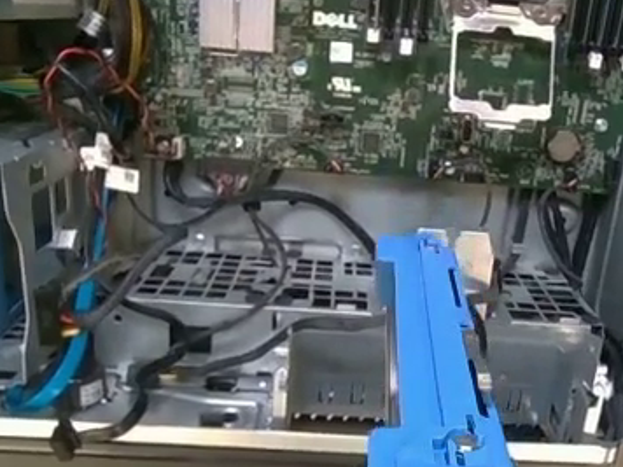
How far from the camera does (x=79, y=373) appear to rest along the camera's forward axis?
14.63 inches

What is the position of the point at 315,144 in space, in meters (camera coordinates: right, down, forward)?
(0.004, -0.057, 0.452)

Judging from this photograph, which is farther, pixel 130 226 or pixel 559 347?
pixel 130 226

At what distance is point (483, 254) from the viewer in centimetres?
38.2

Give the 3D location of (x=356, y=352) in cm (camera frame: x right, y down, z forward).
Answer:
(2.6, 7.0, 40.3)

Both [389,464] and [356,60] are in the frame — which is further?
[356,60]

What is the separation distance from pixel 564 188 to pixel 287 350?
228 mm

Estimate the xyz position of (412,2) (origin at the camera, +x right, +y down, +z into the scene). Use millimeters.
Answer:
(61, -138, 420)

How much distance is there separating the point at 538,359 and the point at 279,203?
7.82 inches

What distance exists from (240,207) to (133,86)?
0.112 metres

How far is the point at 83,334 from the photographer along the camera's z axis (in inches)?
14.51

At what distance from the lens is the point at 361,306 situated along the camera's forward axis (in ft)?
1.343

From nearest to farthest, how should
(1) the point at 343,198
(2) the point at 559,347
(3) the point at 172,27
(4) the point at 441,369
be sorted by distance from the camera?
1. (4) the point at 441,369
2. (2) the point at 559,347
3. (3) the point at 172,27
4. (1) the point at 343,198

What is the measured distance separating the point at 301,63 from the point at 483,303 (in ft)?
0.600

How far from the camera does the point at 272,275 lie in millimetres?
448

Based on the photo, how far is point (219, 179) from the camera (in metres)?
0.460

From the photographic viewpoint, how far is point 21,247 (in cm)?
34.6

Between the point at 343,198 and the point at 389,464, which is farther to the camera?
the point at 343,198

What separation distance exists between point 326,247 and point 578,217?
0.591 feet

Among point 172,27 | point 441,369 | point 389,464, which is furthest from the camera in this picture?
point 172,27

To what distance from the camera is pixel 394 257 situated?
0.745 ft

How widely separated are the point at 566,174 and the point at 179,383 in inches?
10.99

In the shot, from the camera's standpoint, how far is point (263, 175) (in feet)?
1.530
